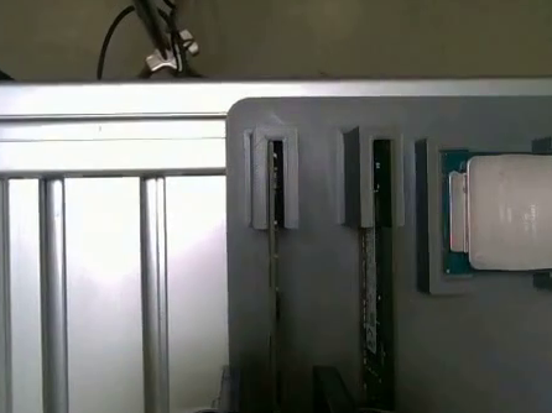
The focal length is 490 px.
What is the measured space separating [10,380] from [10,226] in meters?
0.061

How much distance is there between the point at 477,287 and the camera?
0.195 meters

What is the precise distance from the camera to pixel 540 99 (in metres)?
0.198

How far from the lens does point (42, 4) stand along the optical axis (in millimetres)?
1000

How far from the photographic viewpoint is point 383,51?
42.74 inches

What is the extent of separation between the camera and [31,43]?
998 millimetres

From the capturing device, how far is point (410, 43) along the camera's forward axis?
1.093m

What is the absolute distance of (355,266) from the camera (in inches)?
7.46

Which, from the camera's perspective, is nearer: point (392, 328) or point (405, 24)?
point (392, 328)

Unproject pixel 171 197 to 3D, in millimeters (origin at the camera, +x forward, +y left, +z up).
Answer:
(192, 42, 4)

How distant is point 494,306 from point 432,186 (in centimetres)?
5.5

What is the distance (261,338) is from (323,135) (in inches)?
3.17

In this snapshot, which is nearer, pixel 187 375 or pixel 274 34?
pixel 187 375

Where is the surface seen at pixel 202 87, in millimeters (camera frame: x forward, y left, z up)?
(191, 29, 47)

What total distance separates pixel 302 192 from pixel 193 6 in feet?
3.183

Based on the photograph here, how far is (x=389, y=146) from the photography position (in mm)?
168

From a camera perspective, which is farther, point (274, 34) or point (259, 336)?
point (274, 34)

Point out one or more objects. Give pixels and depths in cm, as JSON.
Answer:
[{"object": "grey holder", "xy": [489, 378], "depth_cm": 19.6}, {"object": "ram", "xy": [275, 230], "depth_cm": 18.1}, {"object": "square processor chip", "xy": [516, 212], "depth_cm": 18.2}]
